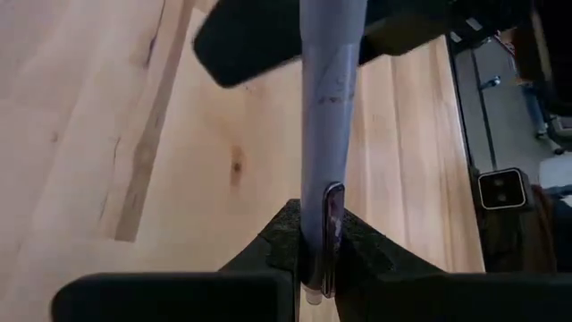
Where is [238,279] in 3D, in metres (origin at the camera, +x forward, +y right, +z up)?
(0.034, -0.006, -0.013)

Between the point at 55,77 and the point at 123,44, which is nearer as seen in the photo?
the point at 55,77

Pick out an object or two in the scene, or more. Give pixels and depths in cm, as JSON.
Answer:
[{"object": "pale lilac-blue pen", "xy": [328, 134], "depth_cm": 5.3}]

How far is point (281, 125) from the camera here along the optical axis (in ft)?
0.734

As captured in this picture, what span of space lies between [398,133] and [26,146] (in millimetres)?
299

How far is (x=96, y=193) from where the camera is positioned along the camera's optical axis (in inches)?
5.68

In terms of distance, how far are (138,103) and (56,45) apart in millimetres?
48

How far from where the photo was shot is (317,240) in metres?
0.067

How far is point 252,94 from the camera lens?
0.216 m

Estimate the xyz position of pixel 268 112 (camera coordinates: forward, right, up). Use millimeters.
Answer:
(220, -15, 39)

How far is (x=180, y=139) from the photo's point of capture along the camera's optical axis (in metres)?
0.176

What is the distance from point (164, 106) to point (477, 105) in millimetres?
2119

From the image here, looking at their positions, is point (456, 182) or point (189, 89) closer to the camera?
point (189, 89)

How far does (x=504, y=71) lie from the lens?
6.652 ft

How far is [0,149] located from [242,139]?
0.400 feet

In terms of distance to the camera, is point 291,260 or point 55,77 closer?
point 291,260

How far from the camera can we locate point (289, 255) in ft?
0.211

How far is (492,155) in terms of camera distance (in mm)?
1715
